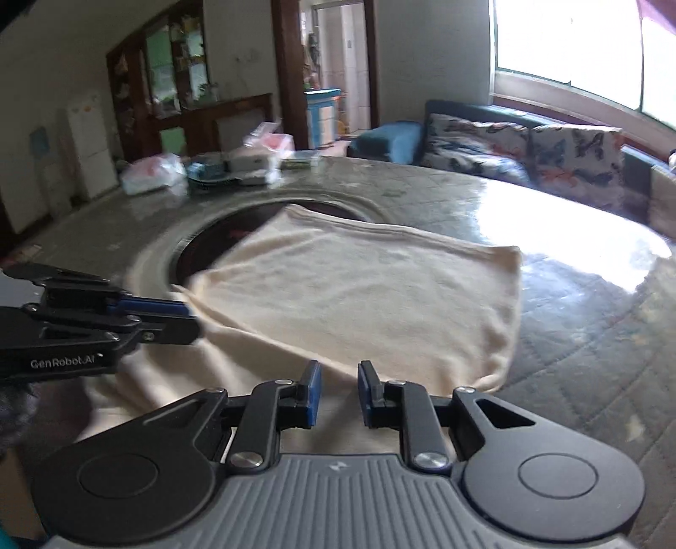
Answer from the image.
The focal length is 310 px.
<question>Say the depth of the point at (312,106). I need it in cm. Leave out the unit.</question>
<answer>277.1</answer>
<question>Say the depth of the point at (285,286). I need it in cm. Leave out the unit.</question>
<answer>27.4</answer>
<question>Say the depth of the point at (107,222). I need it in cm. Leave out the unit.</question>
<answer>46.2</answer>
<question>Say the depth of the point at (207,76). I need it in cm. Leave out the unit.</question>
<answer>227.3</answer>
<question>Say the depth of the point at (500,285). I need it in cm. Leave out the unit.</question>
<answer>24.8</answer>
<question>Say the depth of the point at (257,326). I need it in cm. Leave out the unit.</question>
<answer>23.4</answer>
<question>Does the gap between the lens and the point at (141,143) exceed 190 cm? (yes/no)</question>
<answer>yes</answer>
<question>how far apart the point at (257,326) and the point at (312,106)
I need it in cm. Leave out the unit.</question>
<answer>318.0</answer>
